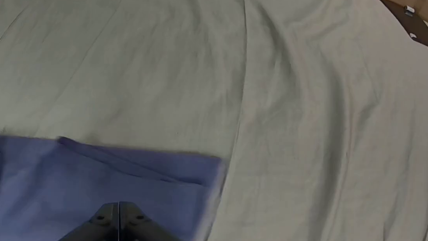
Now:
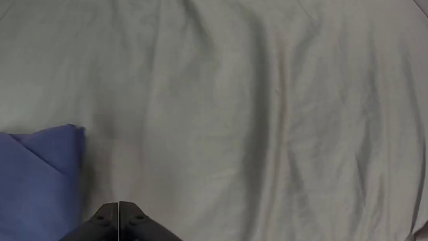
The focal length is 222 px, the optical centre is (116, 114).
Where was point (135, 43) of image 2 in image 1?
[222, 63]
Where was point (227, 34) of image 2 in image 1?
[310, 81]
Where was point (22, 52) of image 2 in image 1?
[77, 32]
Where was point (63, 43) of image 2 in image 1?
[133, 36]
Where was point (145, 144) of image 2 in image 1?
[229, 179]
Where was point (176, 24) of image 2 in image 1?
[263, 55]
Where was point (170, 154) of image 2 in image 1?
[253, 195]
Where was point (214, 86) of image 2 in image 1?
[297, 134]
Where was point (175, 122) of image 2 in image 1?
[261, 163]
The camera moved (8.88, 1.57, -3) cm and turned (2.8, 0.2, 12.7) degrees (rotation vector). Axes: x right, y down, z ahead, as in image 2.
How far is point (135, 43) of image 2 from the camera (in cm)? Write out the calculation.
Same point in image 1: (222, 63)
Lens distortion: too large to triangulate
Estimated depth ~ 28.4 cm
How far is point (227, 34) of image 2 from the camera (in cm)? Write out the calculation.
Same point in image 1: (310, 81)
Lens distortion: too large to triangulate
Estimated depth ~ 23.5 cm
